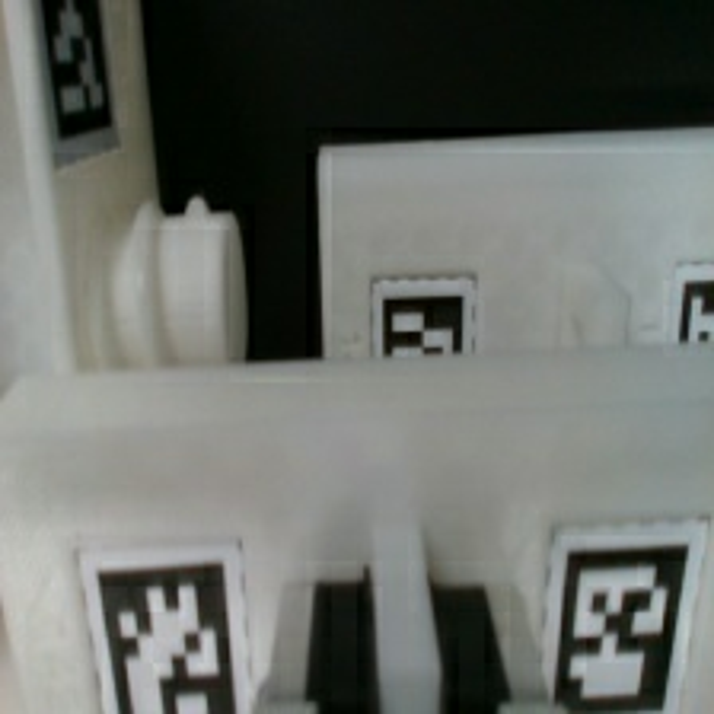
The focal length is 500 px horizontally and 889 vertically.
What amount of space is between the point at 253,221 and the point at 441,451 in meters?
0.075

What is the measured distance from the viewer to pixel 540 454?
0.234 feet

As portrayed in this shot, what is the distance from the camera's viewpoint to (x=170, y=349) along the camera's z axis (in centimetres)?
9.5

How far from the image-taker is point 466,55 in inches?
4.84

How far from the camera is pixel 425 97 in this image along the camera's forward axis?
0.125 m

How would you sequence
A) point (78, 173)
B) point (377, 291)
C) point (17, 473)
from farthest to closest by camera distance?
point (377, 291) → point (78, 173) → point (17, 473)

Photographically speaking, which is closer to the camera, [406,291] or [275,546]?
[275,546]

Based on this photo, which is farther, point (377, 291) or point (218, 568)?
point (377, 291)

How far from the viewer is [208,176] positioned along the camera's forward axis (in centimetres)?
12.7

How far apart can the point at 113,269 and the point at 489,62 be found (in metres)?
0.088

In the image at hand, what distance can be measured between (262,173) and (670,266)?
100 millimetres

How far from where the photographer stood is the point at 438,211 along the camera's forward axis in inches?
4.66

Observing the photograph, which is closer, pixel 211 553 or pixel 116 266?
pixel 211 553

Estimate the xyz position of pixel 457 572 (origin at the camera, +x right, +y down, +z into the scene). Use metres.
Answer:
(0.014, 0.018, 0.075)

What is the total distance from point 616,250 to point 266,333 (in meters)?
0.088

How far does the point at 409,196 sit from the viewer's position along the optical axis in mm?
118

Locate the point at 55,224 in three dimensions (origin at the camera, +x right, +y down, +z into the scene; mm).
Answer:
(-51, -12, 85)

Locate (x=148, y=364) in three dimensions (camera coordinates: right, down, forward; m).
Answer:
(-0.040, 0.001, 0.095)

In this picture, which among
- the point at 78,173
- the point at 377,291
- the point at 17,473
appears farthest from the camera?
the point at 377,291

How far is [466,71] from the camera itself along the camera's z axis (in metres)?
0.124

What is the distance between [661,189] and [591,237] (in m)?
0.017

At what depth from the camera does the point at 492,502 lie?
73 mm

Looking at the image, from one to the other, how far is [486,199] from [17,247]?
9.3cm
